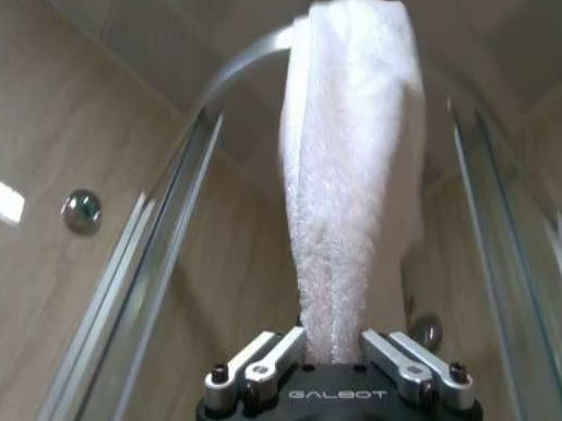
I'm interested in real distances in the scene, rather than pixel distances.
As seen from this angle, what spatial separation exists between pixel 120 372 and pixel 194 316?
1.993ft

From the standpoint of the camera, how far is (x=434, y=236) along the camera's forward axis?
1216mm

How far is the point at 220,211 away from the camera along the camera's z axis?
4.312 feet

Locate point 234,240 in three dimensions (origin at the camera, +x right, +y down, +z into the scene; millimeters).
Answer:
(-170, 79, 1300)

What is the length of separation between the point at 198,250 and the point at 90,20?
665 mm

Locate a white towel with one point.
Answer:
(348, 158)

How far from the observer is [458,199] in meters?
1.177

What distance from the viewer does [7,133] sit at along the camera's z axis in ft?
3.177

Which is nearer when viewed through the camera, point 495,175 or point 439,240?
point 495,175

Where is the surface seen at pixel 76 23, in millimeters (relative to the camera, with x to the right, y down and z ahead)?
(-672, -464, 1216)

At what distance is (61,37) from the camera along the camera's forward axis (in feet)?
3.836

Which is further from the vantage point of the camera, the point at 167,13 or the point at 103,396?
the point at 167,13

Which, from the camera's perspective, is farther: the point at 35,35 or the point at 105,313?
the point at 35,35

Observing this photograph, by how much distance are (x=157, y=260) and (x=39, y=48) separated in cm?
82.5

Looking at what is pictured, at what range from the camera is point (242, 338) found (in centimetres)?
116.8

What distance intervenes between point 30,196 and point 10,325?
10.06 inches

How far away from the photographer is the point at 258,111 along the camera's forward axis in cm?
125.6

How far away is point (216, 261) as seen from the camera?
1.221m
